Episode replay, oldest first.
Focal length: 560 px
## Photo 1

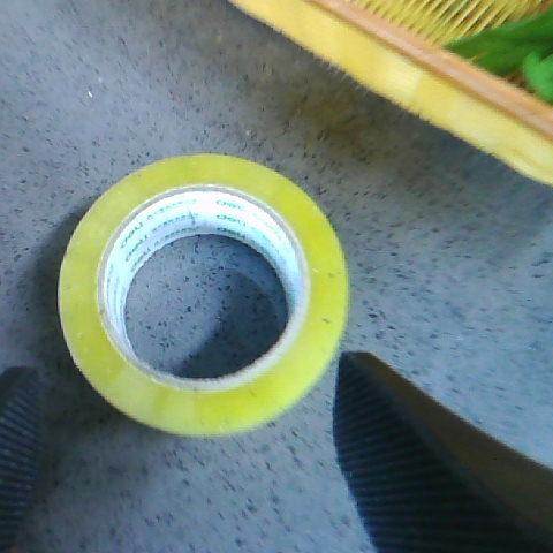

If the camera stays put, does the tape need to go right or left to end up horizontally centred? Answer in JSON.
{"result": "right"}
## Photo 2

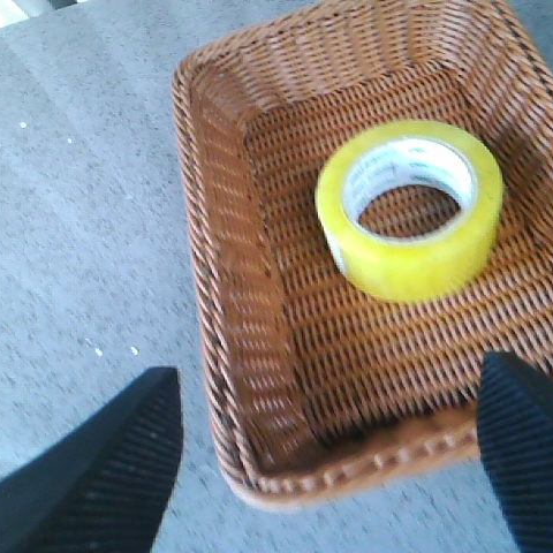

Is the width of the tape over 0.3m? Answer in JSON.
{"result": false}
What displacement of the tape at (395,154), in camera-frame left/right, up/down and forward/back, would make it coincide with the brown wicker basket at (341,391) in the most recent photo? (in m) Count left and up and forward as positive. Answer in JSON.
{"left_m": 0.03, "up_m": -0.14, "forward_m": -0.04}
